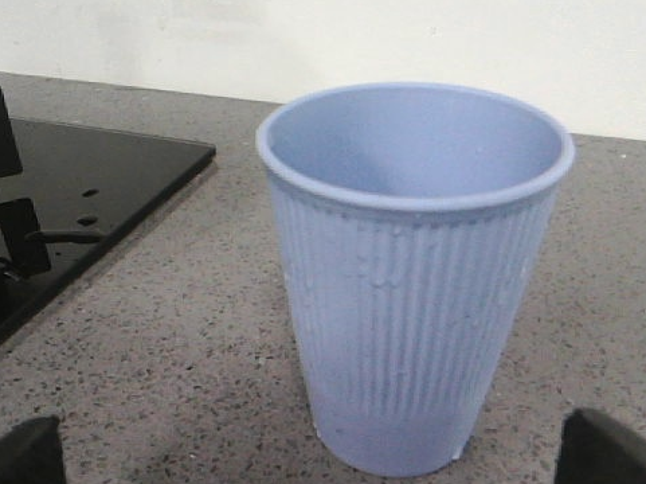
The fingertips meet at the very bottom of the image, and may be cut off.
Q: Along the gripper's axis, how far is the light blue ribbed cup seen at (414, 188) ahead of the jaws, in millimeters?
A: around 123mm
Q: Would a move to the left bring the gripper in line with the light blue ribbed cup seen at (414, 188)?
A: no
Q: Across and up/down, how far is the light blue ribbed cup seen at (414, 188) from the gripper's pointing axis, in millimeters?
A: right by 34mm / up by 21mm
